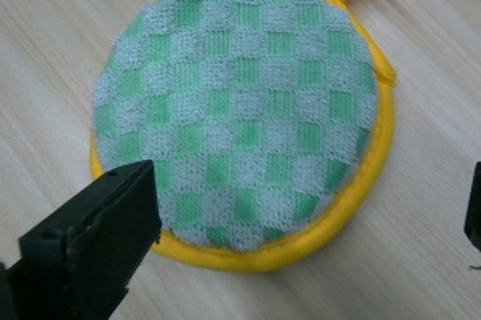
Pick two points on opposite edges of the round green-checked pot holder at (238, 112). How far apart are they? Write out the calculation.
Real size ≈ 11.7 cm
Opposite edges: (94, 137), (394, 108)
Apparent size = √((394 − 94)² + (137 − 108)²) = 301 px
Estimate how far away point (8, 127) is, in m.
0.16
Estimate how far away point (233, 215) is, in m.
0.12
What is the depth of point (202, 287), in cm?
13.9
